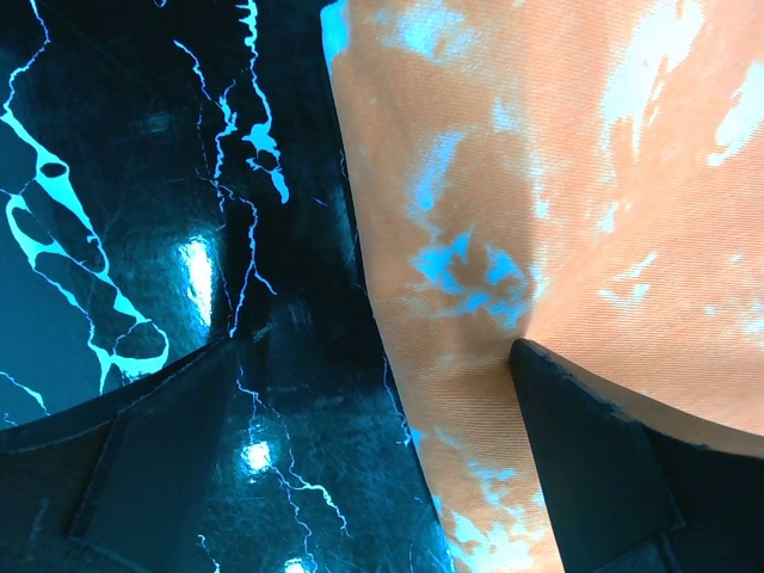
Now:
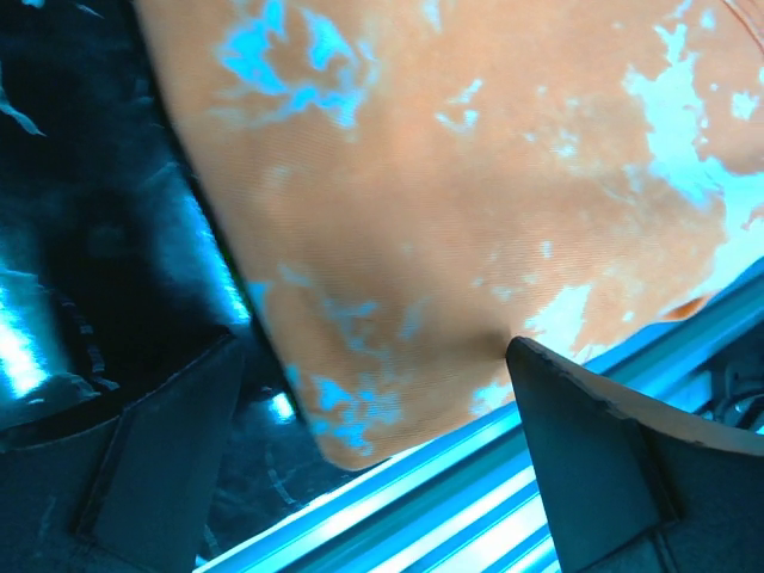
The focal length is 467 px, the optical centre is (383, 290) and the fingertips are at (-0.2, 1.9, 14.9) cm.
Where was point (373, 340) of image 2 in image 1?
[507, 499]
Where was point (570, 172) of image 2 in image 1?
[757, 349]
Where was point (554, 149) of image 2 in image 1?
[741, 323]
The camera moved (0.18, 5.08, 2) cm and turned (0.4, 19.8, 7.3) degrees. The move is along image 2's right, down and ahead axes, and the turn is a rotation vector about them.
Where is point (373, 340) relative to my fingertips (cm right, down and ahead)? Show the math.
In image 1: (507, 499)
Lens distortion: small
Corrected for the turn = (507, 499) rotated by (-0.4, -19.8, -7.3) degrees = (368, 488)
Disparity in y = 488 − 340 = 148 px
Pixels from centre = 488 − 290 = 198 px
Depth = (focal length × move down − pixels from centre × move ahead) ÷ disparity = (467 × 5.08 − 198 × 2) ÷ 148 = (2372.36 − 396) ÷ 148 = 1976.36 ÷ 148 = 13.4 cm
Right of the camera = (x − centre x) × depth ÷ focal length = (373 − 383) × 13.4 ÷ 467 = -0.3 cm
Down from the camera = (y − centre y) × depth ÷ focal length = (340 − 290) × 13.4 ÷ 467 = 1.4 cm
From the fingertips = (right, down, depth) − fingertips = (-0.3, 1.4, 13.4) − (-0.2, 1.9, 14.9) = (-0.1, -0.5, -1.5) cm
Is that point where the fingertips would close? maybe
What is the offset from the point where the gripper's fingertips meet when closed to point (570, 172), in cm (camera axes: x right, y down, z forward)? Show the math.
In image 1: (757, 349)
Lens distortion: small
Corrected for the turn = (757, 349) rotated by (-0.4, -19.8, -7.3) degrees = (547, 311)
Disparity in y = 311 − 172 = 139 px
Pixels from centre = 311 − 290 = 21 px
Depth = (focal length × move down − pixels from centre × move ahead) ÷ disparity = (467 × 5.08 − 21 × 2) ÷ 139 = (2372.36 − 42) ÷ 139 = 2330.36 ÷ 139 = 16.8 cm
Right of the camera = (x − centre x) × depth ÷ focal length = (570 − 383) × 16.8 ÷ 467 = 6.7 cm
Down from the camera = (y − centre y) × depth ÷ focal length = (172 − 290) × 16.8 ÷ 467 = -4.2 cm
From the fingertips = (right, down, depth) − fingertips = (6.7, -4.2, 16.8) − (-0.2, 1.9, 14.9) = (6.9, -6.1, 1.9) cm
Is that point where the fingertips would close? no
